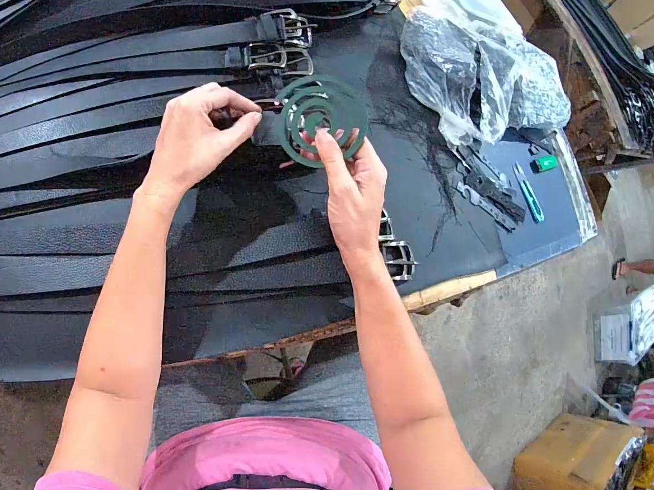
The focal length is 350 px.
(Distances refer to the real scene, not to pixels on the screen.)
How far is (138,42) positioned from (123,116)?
0.349 ft

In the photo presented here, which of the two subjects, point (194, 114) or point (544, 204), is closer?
point (194, 114)

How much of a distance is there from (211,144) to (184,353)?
21.3 cm

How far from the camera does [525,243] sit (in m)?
0.487

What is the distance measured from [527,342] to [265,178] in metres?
1.556

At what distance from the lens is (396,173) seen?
0.435 m

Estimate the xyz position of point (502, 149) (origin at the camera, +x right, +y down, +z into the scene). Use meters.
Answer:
(0.301, -0.153, 0.510)

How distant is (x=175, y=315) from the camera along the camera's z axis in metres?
0.324

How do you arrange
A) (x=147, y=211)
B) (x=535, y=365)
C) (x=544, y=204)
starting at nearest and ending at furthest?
1. (x=147, y=211)
2. (x=544, y=204)
3. (x=535, y=365)

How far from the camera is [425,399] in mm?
323

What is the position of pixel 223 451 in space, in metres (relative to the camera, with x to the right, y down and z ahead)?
(-0.096, 0.215, 0.298)

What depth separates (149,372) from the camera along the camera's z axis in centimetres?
27.2

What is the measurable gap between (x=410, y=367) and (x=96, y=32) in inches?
21.59

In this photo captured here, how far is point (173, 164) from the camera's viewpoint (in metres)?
0.257

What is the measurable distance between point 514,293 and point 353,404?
1306 millimetres

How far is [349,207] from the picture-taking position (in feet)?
0.981

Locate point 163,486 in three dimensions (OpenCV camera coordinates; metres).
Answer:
(-0.161, 0.266, 0.274)

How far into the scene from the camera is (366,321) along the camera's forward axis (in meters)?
0.331

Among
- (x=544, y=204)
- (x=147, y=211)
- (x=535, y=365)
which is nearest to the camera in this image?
(x=147, y=211)

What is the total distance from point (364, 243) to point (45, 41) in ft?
1.568

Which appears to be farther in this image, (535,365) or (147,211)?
(535,365)

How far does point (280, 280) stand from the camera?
356 mm
